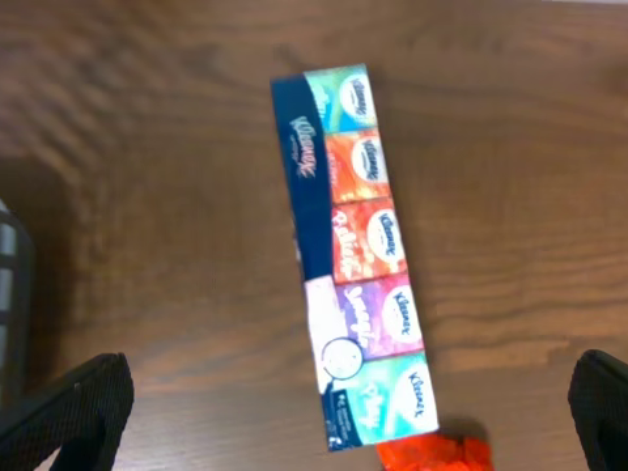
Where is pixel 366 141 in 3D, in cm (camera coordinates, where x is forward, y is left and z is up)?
(30.5, -3.9, 6.8)

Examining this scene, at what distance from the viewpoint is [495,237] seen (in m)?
0.351

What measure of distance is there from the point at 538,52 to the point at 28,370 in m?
0.506

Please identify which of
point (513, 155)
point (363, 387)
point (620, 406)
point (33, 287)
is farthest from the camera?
point (513, 155)

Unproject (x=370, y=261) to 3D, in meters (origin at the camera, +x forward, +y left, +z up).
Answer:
(0.287, -0.039, -0.017)

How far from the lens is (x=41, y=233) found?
1.135 feet

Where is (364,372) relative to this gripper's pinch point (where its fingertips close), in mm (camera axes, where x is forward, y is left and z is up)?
(180, -25, -54)

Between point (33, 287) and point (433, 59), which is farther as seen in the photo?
point (433, 59)

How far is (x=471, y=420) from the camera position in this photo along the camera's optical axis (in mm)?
322

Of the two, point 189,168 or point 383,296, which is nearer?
point 383,296

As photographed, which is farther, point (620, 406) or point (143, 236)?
point (143, 236)

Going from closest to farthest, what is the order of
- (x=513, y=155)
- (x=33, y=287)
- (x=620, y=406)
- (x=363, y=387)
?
1. (x=620, y=406)
2. (x=363, y=387)
3. (x=33, y=287)
4. (x=513, y=155)

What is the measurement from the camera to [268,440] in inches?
12.51

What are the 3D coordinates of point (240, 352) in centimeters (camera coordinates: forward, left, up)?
(33.0, 5.6, -8.9)

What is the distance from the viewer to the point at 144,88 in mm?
372

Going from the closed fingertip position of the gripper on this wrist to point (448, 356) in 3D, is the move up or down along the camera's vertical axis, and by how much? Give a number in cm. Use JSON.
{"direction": "down", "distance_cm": 6.2}

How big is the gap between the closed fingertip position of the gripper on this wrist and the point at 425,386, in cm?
20.2

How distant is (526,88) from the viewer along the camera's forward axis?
37.9 cm

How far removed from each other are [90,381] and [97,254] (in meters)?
0.285

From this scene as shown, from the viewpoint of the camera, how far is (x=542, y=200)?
358 millimetres

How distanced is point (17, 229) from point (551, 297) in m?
0.412

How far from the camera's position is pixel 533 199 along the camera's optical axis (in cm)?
35.8

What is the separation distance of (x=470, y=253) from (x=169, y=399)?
0.859ft

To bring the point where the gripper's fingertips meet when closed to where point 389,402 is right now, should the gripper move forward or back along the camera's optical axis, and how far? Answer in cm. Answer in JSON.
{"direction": "forward", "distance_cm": 17.8}

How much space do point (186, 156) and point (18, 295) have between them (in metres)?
0.154

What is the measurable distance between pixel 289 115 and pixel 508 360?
0.258 m

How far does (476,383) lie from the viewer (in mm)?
327
